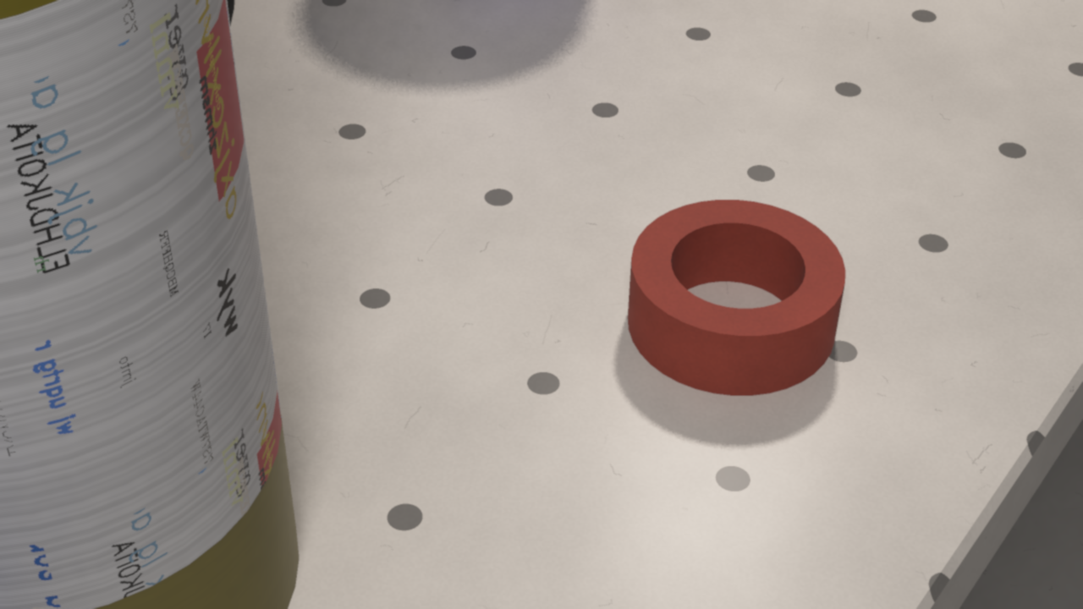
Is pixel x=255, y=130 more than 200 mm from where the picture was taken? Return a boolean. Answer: true
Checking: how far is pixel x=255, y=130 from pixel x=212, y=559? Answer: ~191 mm
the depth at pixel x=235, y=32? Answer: ~496 mm
